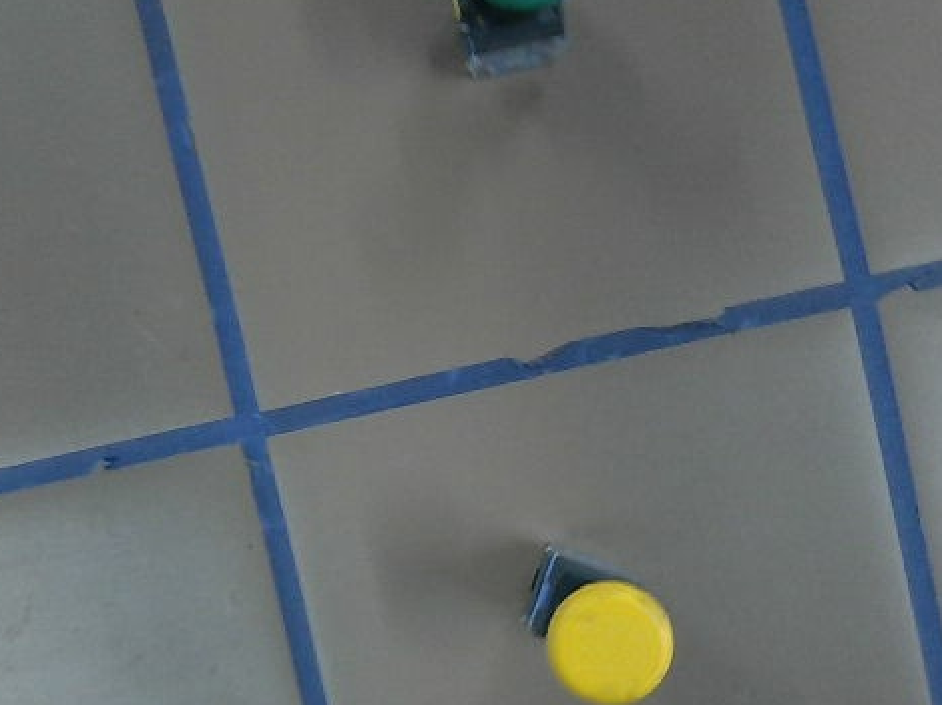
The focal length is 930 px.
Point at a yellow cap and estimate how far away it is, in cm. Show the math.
Position in the image: (609, 637)
Endpoints: (547, 643), (671, 643)
Span in pixels = 671 - 547 = 124 px
Physical span ~ 3.8 cm
Depth = focal length * physical span / span in pixels = 930 * 3.8 / 124 = 28.5 cm
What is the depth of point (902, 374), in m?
0.35
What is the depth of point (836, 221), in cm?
35.1
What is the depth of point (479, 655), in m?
0.36
